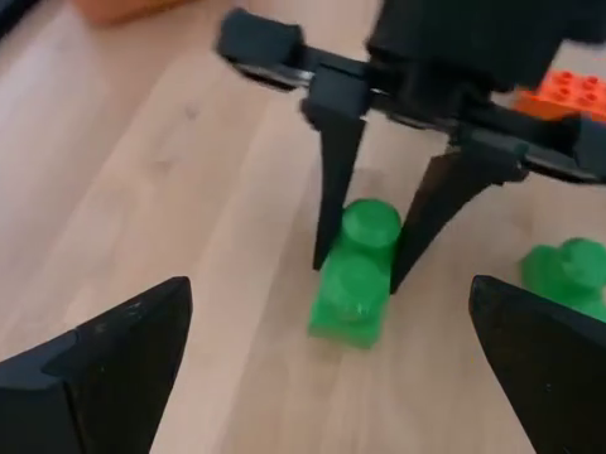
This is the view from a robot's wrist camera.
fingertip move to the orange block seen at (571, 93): 167 mm to the right, 50 mm up, 176 mm forward
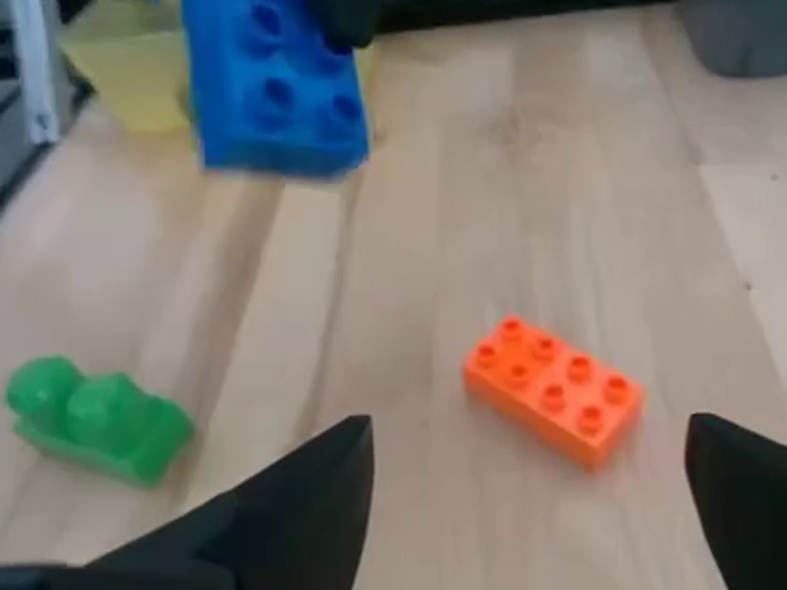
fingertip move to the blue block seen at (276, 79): 49 mm to the left, 60 mm up, 40 mm forward
